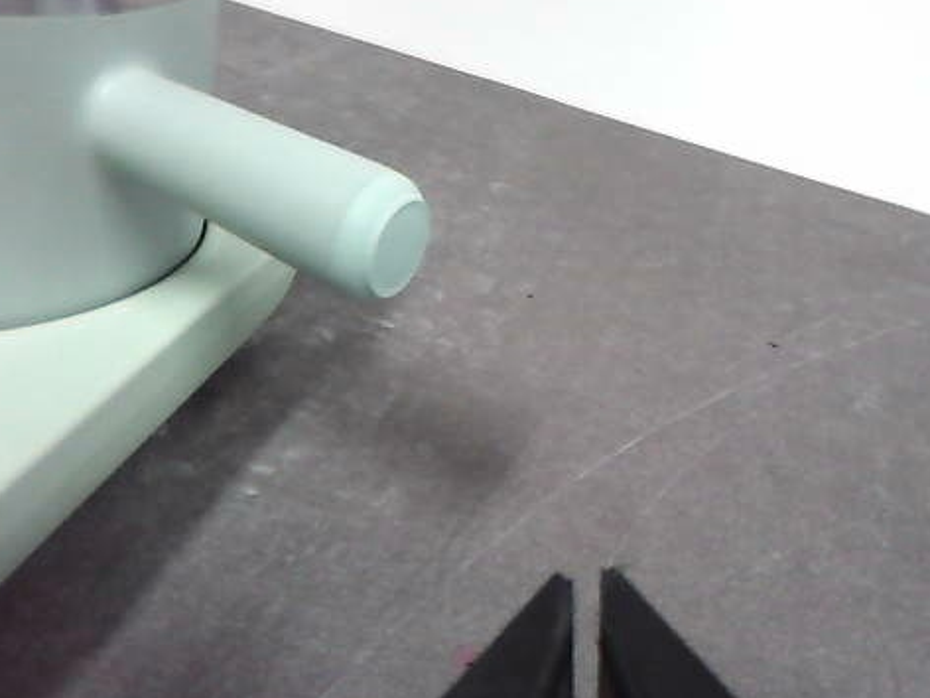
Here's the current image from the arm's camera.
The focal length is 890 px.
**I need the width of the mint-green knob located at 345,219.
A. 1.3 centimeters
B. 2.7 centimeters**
B. 2.7 centimeters

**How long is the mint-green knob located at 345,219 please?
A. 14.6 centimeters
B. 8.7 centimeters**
B. 8.7 centimeters

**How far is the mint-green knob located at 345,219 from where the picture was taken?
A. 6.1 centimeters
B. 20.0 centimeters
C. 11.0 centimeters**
B. 20.0 centimeters

